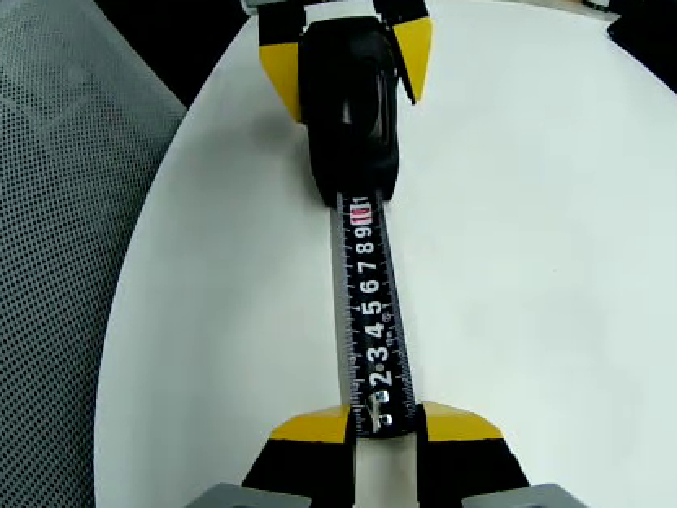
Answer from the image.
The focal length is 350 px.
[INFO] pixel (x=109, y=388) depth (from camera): 14.3 centimeters
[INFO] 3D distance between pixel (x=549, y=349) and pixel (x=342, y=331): 9.3 centimeters
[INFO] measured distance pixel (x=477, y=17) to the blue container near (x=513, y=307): No blue container in view
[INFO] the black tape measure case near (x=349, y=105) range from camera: 14.2 centimeters
